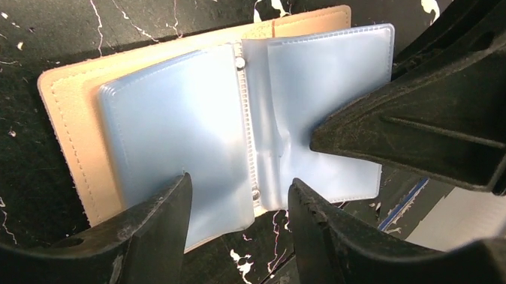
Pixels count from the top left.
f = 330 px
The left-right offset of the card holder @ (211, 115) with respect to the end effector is 1.1 cm left.
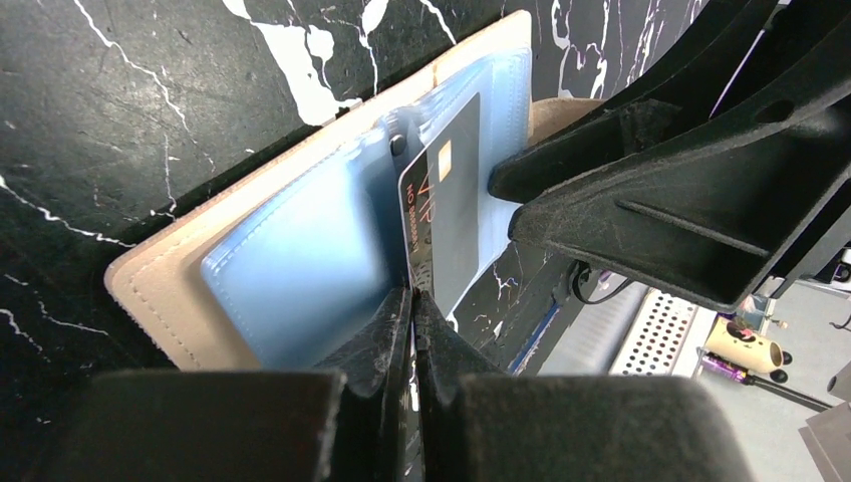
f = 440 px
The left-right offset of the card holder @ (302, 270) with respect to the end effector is 2.6 cm left.
